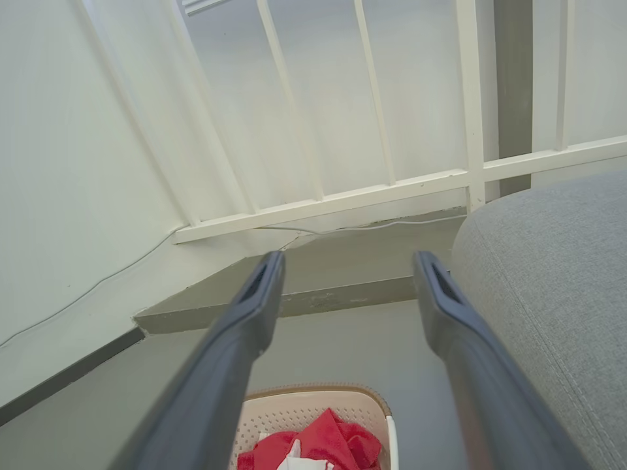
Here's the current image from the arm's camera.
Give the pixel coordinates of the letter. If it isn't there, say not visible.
not visible
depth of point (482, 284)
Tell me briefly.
Roughly 355 mm.
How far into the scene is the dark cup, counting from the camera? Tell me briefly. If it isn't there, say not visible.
not visible
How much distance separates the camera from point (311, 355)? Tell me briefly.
It's about 718 mm away.
